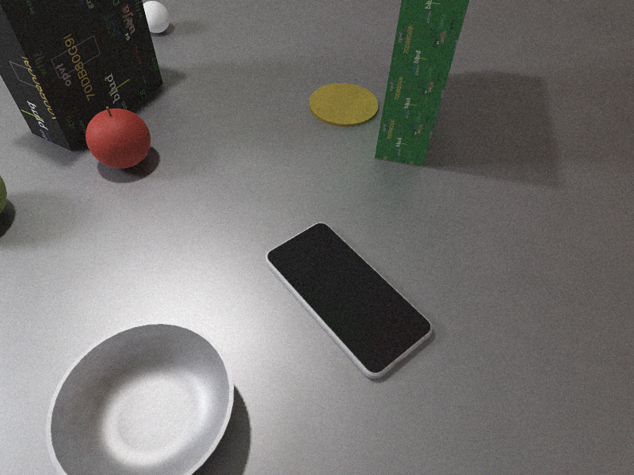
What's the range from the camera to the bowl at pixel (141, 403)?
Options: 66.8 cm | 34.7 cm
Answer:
34.7 cm
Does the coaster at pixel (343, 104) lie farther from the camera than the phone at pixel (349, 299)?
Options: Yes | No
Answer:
Yes
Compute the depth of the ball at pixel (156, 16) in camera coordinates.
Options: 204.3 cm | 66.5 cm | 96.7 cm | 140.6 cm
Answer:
66.5 cm
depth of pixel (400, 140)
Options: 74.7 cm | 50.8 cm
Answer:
50.8 cm
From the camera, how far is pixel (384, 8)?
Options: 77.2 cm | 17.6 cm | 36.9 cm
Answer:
77.2 cm
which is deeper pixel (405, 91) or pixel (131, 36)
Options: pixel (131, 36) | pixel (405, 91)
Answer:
pixel (131, 36)
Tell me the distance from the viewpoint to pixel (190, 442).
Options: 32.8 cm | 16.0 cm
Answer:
32.8 cm
